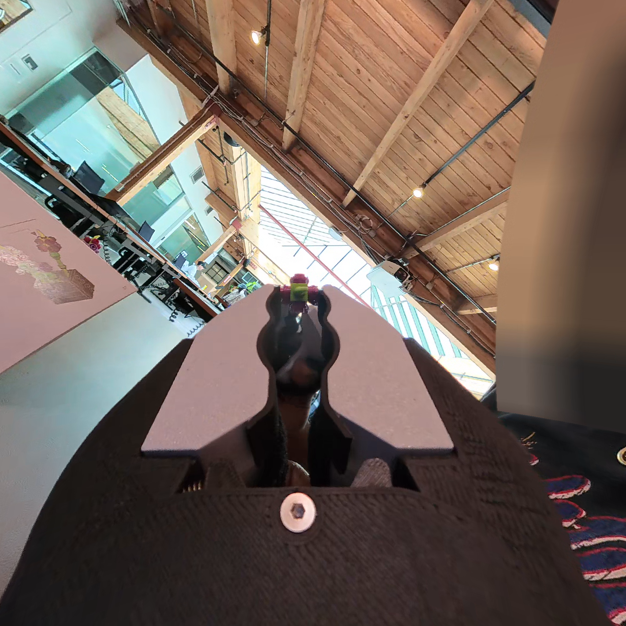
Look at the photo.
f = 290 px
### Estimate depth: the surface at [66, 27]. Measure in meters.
3.812 meters

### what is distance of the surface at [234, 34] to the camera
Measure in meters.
3.650 meters

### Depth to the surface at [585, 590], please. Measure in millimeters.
46 millimeters

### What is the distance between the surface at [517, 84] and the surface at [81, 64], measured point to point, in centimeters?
571.3 centimeters

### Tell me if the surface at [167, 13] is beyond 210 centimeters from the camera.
yes

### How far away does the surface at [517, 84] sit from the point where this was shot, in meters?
2.200 meters

